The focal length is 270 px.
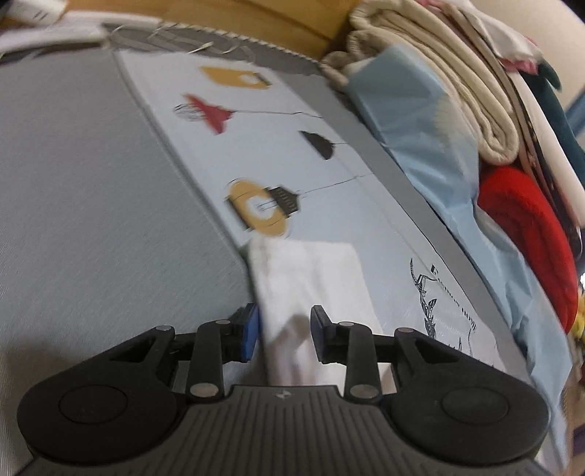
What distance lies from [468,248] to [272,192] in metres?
0.49

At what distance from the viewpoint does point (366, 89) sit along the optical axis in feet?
1.76

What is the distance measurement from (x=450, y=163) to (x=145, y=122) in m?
0.58

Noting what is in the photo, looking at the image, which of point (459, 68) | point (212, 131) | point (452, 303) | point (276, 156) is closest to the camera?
point (212, 131)

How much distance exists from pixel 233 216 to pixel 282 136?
0.16 meters

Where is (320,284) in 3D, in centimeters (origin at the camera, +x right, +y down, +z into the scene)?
(2.6, 3.0, 20.9)

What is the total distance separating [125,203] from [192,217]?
4.9 cm

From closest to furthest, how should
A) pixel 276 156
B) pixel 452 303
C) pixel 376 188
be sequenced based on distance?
pixel 276 156 → pixel 452 303 → pixel 376 188

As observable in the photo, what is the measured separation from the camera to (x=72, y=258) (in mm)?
121

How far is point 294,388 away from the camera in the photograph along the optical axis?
6.2 centimetres

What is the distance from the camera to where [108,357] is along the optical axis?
0.07 m

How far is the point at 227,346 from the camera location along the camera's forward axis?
104mm

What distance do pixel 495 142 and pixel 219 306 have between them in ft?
2.38

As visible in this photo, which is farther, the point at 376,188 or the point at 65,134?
the point at 376,188

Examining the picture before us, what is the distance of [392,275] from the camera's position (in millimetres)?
281

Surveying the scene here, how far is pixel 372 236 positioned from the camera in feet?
0.99

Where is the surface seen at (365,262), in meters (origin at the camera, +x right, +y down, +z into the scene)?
(0.080, 0.017, 0.267)

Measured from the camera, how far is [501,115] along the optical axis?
1.527 feet

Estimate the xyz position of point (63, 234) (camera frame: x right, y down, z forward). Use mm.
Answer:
(-135, -6, 123)

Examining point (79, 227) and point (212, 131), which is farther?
point (212, 131)

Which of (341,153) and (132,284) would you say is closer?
(132,284)

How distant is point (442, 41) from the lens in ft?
1.58

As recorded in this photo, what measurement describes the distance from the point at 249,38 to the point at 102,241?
0.64m
